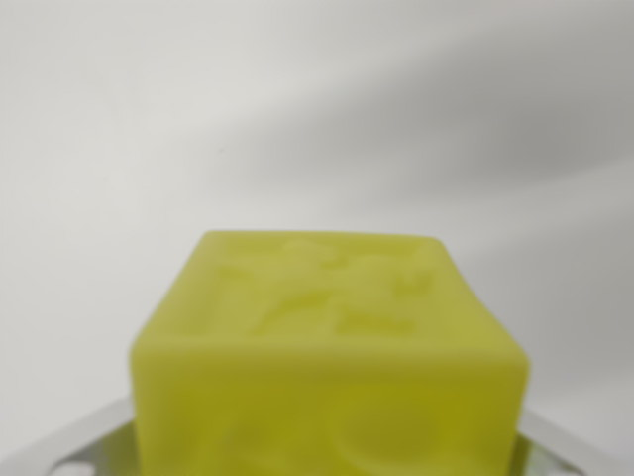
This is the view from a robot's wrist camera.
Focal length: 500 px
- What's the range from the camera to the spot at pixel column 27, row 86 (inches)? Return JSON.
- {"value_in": 11.0}
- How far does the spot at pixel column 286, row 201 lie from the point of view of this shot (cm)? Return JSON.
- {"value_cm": 29.8}
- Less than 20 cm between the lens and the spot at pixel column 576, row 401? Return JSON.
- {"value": false}
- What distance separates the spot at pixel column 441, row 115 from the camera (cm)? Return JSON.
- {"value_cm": 28.3}
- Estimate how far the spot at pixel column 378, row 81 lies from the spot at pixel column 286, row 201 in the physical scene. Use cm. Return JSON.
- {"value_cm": 8.6}
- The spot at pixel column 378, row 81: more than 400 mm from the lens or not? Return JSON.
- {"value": false}
